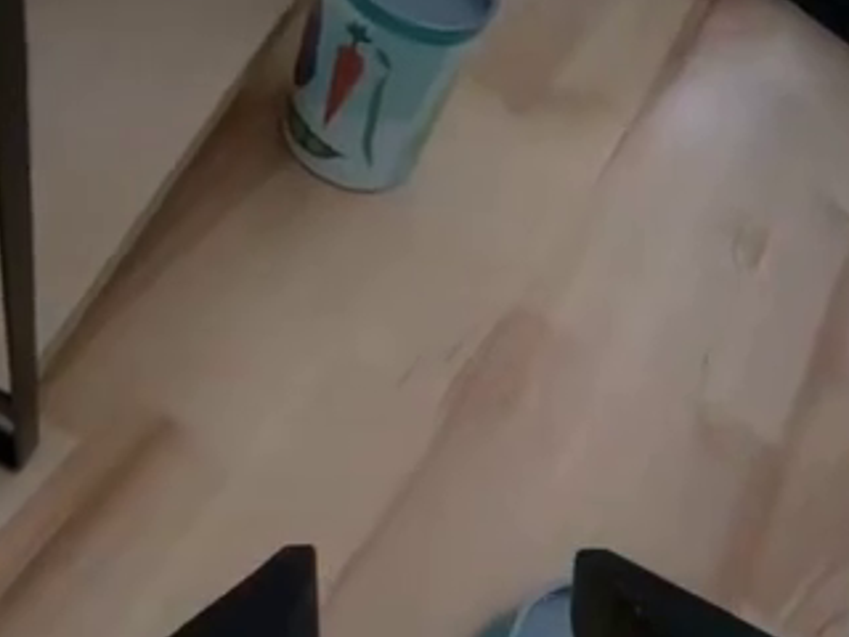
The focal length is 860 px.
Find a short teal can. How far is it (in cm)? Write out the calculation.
Location: (401, 11)
Edge pixels: (307, 21), (447, 91)
Size in the image = √((447 - 307)² + (91 - 21)²) = 157 px
Real size ≈ 5.9 cm
Distance = focal length · real size / size in the image = 860 · 5.9 / 157 = 32.3 cm
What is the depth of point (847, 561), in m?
0.37
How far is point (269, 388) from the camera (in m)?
0.31
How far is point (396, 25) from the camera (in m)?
0.30
